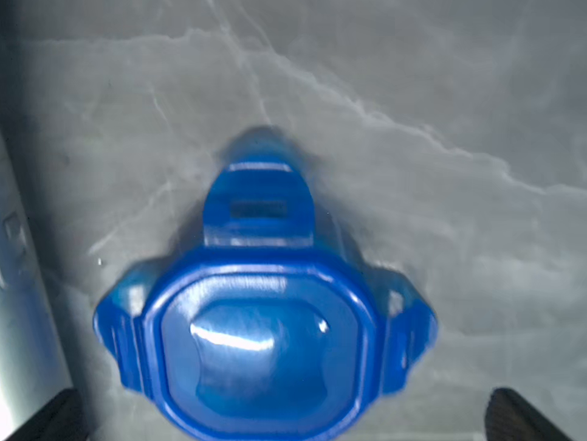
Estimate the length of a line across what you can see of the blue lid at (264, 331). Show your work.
Physical size ≈ 8.6 cm
Edge pixels: (186, 252), (353, 421)
Apparent size = √((353 - 186)² + (421 - 252)²) = 238 px
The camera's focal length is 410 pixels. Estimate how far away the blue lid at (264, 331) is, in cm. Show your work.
Distance from the camera = focal length · physical size / apparent size = 410 · 8.6 / 238 = 14.8 cm
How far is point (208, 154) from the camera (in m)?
0.132
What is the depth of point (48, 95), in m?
0.124
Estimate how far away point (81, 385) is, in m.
0.167
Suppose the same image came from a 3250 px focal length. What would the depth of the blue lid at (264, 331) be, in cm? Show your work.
Distance from the camera = focal length · physical size / apparent size = 3250 · 8.6 / 238 = 117.4 cm
